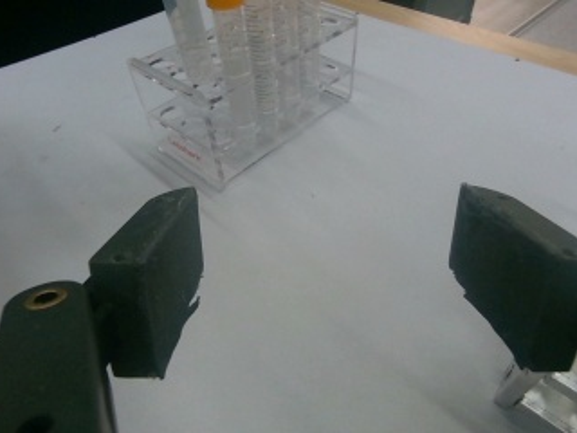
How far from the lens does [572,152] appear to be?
29.0 cm

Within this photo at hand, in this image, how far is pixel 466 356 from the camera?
192 millimetres

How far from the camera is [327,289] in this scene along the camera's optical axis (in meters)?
0.222

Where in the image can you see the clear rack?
(215, 136)

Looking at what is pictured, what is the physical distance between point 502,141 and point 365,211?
0.137m

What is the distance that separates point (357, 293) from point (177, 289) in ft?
0.493

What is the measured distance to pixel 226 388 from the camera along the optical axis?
0.616 ft

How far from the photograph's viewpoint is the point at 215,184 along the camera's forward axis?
279 millimetres

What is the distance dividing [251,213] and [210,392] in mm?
115

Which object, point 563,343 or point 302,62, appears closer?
point 563,343

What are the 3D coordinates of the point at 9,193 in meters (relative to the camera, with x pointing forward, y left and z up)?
(0.289, 0.202, 0.016)

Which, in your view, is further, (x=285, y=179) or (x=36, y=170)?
(x=36, y=170)

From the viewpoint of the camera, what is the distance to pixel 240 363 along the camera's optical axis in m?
0.196

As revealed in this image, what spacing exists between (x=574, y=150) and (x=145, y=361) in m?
0.338

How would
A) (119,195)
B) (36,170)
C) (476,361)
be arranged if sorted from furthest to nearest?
(36,170), (119,195), (476,361)

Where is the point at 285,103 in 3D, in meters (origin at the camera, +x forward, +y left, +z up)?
(0.296, 0.002, 0.085)

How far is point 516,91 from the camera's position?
0.350 m

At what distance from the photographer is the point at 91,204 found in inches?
10.90
